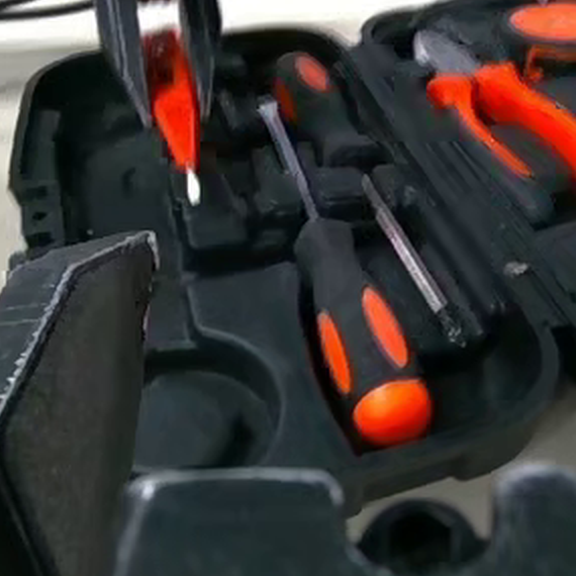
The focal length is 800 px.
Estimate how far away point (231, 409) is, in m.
0.212
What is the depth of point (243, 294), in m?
0.240
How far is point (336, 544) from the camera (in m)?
0.046
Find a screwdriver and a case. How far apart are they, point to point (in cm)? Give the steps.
Screwdriver: pixel (306, 91), depth ~ 32.9 cm
Case: pixel (237, 395), depth ~ 21.6 cm
Gap in the image plane ~ 10.2 cm
Depth gap = 32.9 - 21.6 = 11.3 cm
Total distance = sqrt(gap in the image plane**2 + depth gap**2) = sqrt(10.2**2 + 11.3**2) = 15.2 cm
